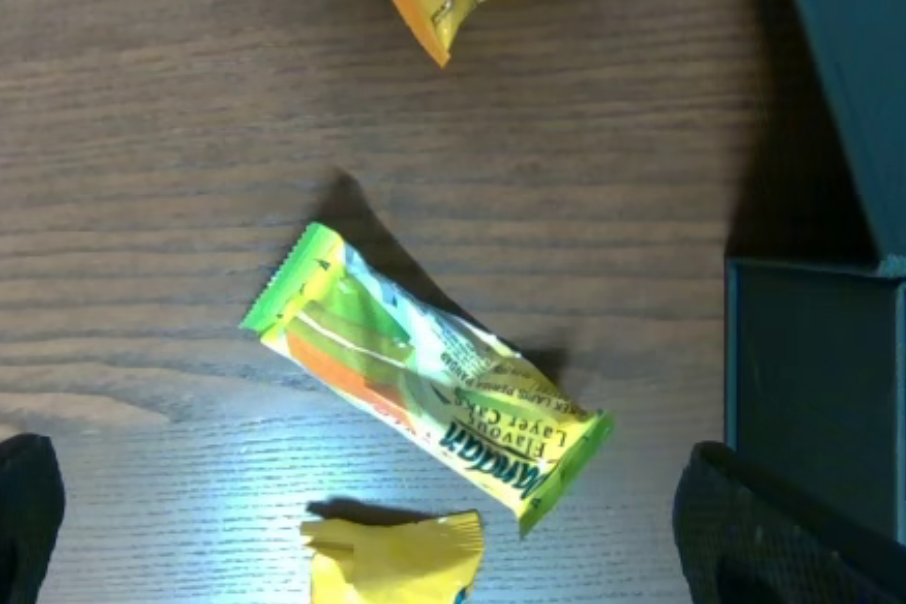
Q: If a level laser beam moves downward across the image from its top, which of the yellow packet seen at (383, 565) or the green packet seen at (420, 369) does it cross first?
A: The green packet
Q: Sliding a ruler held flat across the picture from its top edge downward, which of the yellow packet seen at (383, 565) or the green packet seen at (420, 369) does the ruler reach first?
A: The green packet
